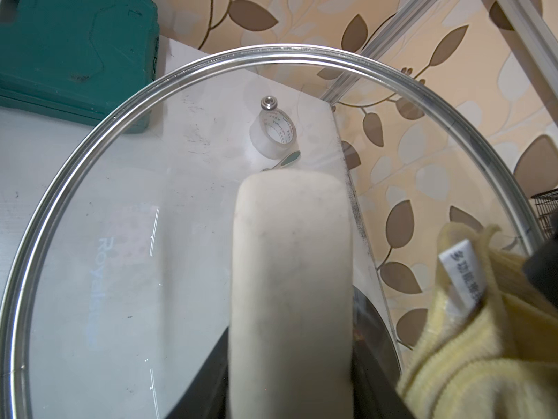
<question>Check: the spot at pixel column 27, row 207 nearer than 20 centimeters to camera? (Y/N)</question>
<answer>N</answer>
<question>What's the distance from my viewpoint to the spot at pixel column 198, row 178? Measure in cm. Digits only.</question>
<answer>41.1</answer>
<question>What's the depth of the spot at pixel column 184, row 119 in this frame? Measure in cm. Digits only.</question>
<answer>43.4</answer>
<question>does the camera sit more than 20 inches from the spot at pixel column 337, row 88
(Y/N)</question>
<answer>Y</answer>
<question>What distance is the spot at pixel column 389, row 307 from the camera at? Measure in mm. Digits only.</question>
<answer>578</answer>
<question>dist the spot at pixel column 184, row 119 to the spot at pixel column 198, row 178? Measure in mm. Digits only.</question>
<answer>111</answer>
